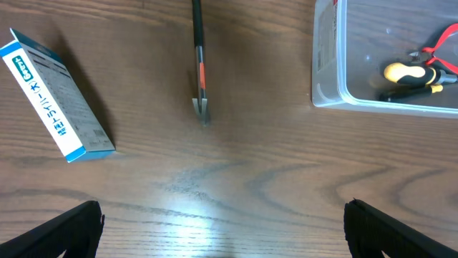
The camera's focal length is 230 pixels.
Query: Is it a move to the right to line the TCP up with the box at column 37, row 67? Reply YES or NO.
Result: NO
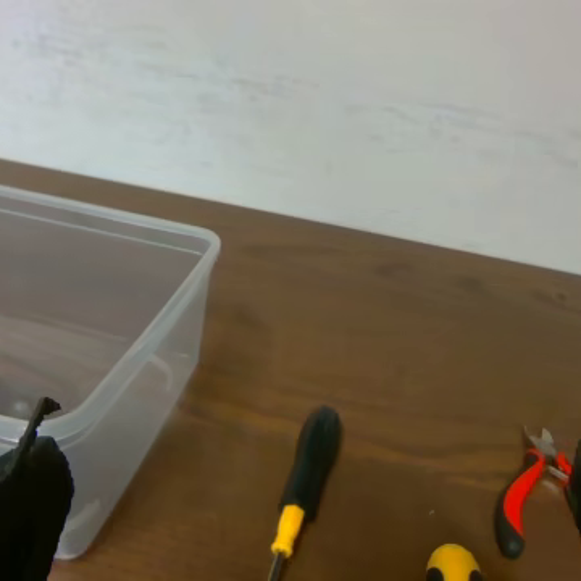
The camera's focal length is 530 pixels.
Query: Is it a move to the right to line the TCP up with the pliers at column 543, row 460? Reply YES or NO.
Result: YES
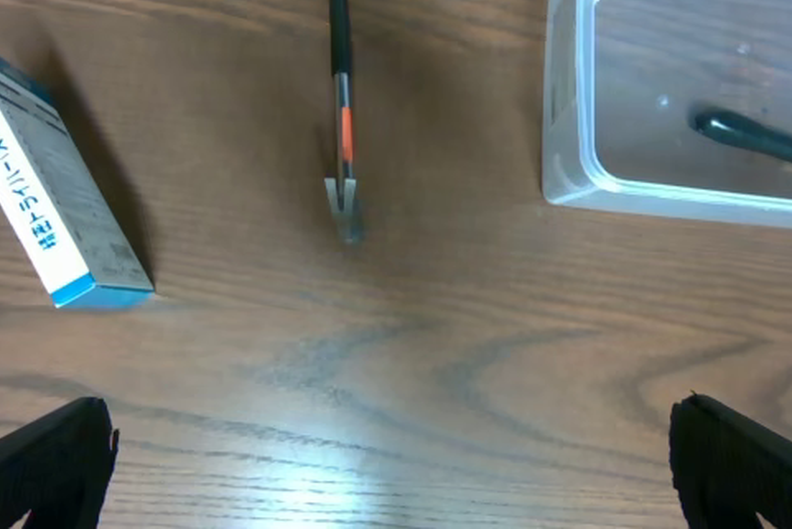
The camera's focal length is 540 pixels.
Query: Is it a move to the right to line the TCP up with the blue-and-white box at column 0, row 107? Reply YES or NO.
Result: NO
